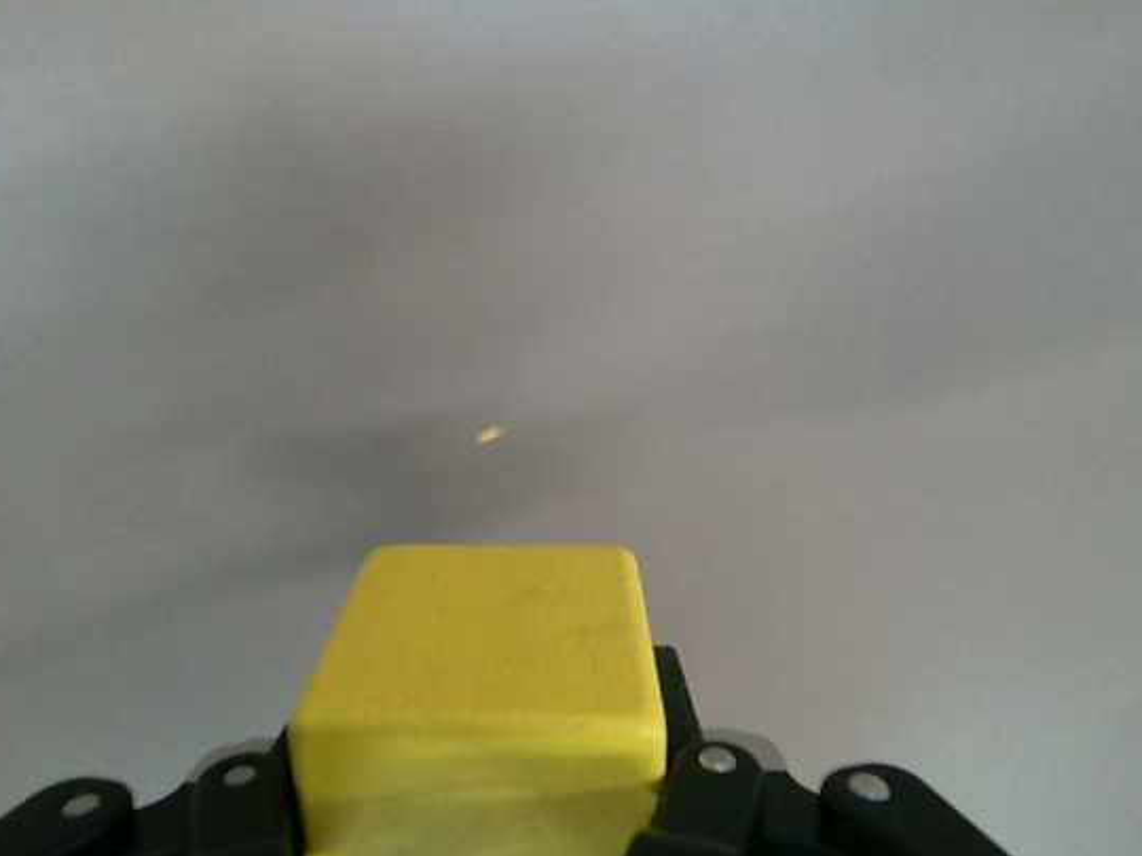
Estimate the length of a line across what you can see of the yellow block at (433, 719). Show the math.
Real size ≈ 4.8 cm
Edges: (292, 719), (662, 719)
Size in the image = 662 - 292 = 370 px
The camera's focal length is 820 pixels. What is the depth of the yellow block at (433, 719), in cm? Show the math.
Distance = focal length * real size / size in the image = 820 * 4.8 / 370 = 10.6 cm
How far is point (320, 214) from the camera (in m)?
0.24
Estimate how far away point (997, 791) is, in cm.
35.9
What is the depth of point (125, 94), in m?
0.23
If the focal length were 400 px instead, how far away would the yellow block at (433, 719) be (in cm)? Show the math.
Distance = focal length * real size / size in the image = 400 * 4.8 / 370 = 5.2 cm
